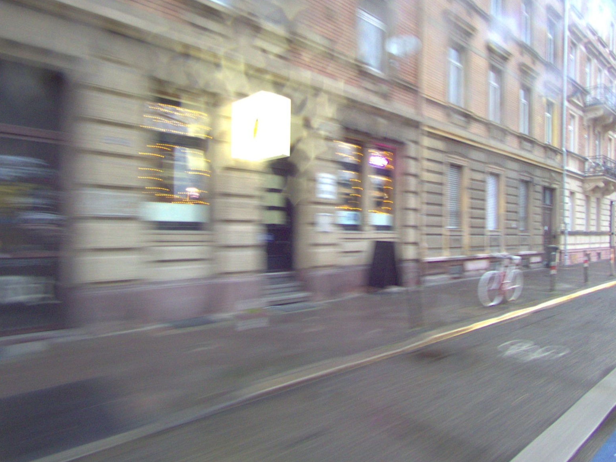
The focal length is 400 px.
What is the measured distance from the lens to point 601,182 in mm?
19258

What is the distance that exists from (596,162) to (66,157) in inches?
892

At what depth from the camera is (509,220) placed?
14.1m

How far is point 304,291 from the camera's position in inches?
317

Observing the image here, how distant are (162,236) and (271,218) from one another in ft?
8.48

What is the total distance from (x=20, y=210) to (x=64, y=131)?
3.88ft

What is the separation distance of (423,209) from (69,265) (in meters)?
8.07

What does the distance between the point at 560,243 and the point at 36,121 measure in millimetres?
19327

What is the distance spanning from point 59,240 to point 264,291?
3282mm

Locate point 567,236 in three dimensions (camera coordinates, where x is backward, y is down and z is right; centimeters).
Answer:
(-1785, 25, 1174)

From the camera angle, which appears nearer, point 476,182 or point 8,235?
point 8,235

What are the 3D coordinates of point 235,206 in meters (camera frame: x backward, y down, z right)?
(-6.93, -0.40, -1.26)

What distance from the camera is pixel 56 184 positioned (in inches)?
219

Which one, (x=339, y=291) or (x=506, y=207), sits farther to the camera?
(x=506, y=207)

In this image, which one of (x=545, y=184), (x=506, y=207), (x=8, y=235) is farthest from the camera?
(x=545, y=184)

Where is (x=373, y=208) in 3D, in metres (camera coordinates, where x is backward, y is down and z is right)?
(-11.56, -0.65, 1.90)

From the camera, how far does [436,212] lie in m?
11.0

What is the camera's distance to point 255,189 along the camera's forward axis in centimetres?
720

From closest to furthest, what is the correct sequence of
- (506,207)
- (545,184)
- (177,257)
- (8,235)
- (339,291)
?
(8,235), (177,257), (339,291), (506,207), (545,184)

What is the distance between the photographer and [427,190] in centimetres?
1079

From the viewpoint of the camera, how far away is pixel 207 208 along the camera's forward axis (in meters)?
6.95

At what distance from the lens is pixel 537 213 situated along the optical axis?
15737 millimetres

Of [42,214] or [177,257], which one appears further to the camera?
[177,257]
